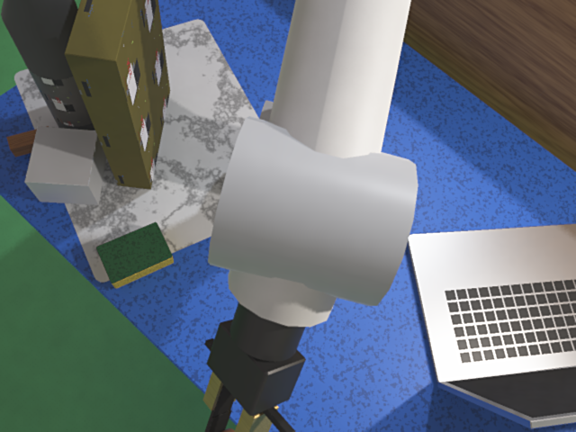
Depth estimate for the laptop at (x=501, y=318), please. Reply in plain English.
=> From the viewpoint of this photo, the laptop at (x=501, y=318) is 0.780 m away.
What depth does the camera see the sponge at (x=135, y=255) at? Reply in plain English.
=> Measured from the camera, the sponge at (x=135, y=255) is 0.717 m away.
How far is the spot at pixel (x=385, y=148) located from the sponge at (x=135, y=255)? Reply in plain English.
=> The Euclidean distance from the spot at pixel (x=385, y=148) to the sponge at (x=135, y=255) measures 0.461 m.
